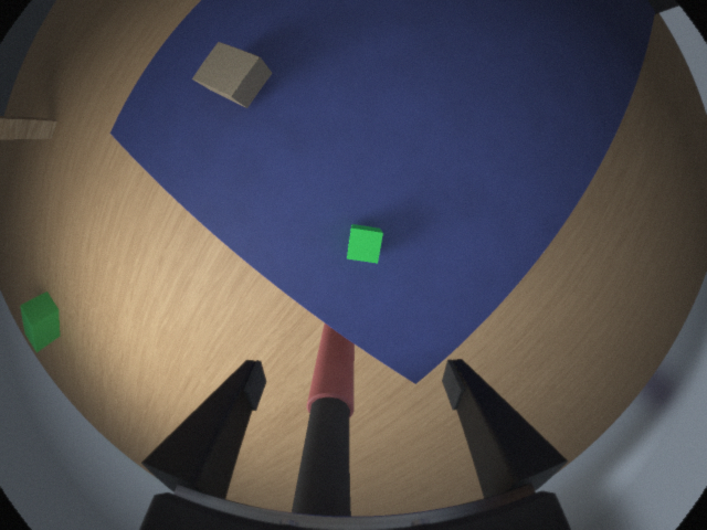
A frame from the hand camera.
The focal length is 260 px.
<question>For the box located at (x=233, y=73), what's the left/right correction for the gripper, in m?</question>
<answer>My estimate is 0.155 m to the left.</answer>
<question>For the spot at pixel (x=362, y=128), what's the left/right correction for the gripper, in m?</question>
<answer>My estimate is 0.012 m to the right.</answer>
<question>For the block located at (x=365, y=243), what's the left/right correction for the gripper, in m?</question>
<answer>My estimate is 0.014 m to the right.</answer>
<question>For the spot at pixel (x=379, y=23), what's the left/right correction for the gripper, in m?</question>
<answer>My estimate is 0.039 m to the right.</answer>
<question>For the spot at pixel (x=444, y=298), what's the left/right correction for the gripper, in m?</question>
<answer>My estimate is 0.143 m to the right.</answer>
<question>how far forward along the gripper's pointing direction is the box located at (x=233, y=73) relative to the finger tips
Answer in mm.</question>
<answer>Around 224 mm to go.</answer>
